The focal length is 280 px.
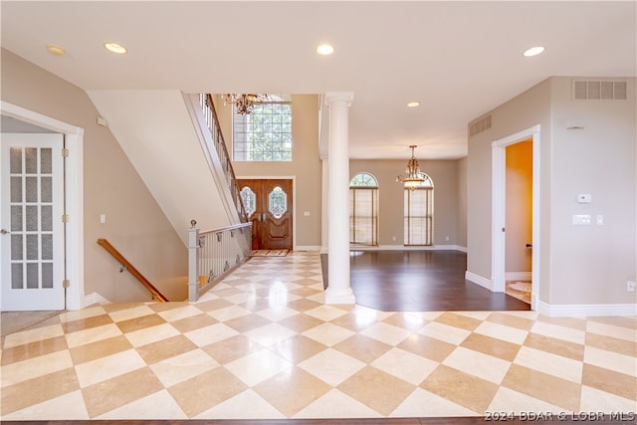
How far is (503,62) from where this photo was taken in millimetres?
2965

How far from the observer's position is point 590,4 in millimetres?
2104

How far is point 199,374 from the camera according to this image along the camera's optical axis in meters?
2.15

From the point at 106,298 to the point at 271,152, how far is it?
6162 millimetres

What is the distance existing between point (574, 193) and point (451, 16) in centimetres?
265

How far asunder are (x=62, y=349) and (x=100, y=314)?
910mm

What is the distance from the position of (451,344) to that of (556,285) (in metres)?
1.82

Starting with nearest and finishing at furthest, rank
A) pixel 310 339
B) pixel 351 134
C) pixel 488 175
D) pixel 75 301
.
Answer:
pixel 310 339, pixel 75 301, pixel 488 175, pixel 351 134

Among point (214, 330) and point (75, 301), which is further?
point (75, 301)

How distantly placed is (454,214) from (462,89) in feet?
21.0

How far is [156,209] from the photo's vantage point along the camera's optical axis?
5.40m

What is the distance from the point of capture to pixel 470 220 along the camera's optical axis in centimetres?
506

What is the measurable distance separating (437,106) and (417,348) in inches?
139

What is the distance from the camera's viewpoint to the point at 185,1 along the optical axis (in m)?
2.11

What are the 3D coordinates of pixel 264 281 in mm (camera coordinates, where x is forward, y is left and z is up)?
(4957, 963, -1220)

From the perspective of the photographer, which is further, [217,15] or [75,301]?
[75,301]

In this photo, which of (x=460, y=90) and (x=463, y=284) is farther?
(x=463, y=284)

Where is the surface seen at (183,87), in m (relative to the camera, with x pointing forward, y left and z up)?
(3.66, 1.77, 1.64)

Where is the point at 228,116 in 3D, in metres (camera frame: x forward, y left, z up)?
(9.09, 2.93, 3.11)

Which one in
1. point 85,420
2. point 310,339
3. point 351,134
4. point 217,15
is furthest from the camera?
point 351,134

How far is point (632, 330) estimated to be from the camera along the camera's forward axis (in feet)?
9.70

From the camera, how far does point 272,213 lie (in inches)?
351

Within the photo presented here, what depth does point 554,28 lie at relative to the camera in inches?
94.0
